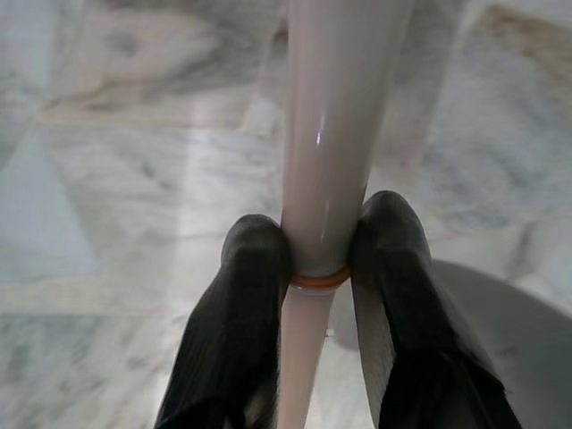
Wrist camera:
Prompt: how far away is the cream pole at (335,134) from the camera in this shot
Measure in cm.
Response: 7.6 centimetres.

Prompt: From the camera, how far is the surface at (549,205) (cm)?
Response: 75.2 centimetres.

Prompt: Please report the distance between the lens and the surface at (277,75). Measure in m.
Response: 0.646 metres.

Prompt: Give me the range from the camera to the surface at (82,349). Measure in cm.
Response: 61.8 centimetres.

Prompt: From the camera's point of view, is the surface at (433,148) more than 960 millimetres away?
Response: Nope.

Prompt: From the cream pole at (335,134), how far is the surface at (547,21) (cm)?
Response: 107.0 centimetres.

